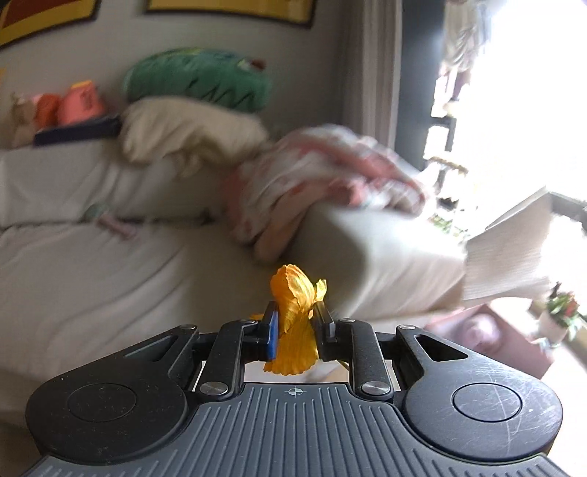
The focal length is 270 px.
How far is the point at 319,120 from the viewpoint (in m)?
1.078

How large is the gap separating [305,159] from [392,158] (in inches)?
7.85

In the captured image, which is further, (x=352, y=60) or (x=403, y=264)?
(x=352, y=60)

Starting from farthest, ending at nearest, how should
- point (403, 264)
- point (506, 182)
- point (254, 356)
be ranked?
point (506, 182) > point (403, 264) > point (254, 356)

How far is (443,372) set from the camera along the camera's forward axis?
0.205 ft

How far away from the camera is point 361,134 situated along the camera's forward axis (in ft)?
2.641

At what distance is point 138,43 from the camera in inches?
28.65

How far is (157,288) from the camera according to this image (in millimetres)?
516

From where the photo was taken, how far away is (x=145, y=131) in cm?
67.1

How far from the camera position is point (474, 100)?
1.980 metres

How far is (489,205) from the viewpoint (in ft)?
6.524

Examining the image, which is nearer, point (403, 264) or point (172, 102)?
point (403, 264)

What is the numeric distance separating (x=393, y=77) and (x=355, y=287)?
2.351 feet

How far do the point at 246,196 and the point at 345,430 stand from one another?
2.224ft

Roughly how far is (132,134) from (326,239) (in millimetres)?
631

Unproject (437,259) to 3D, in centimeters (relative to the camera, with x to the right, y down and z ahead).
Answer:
(24.3, 2.9, 42.5)

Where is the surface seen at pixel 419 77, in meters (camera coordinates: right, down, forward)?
(0.475, -0.621, 0.828)

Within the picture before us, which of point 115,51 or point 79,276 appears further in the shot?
point 115,51

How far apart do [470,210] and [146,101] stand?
2.404m

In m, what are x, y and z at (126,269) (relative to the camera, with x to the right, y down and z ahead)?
(-0.385, 0.063, 0.546)

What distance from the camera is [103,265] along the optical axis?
1.771ft

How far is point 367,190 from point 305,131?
0.214 meters

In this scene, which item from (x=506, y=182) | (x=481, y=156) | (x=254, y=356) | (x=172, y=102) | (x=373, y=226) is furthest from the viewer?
(x=481, y=156)
